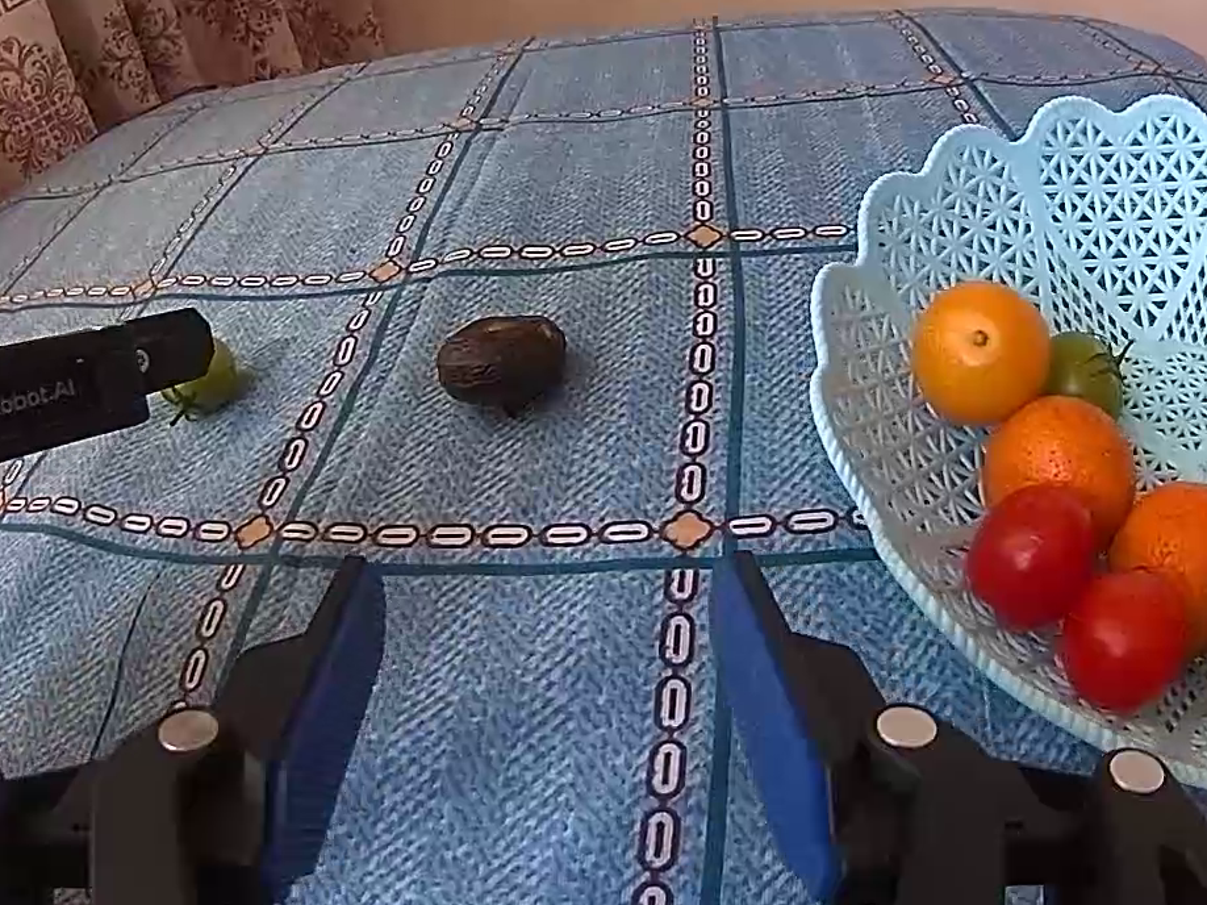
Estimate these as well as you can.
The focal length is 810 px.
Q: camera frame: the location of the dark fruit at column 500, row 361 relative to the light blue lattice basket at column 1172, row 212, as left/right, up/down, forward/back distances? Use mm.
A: 218 millimeters left, 49 millimeters down and 29 millimeters forward
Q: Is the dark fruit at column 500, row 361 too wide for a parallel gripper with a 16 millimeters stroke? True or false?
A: true
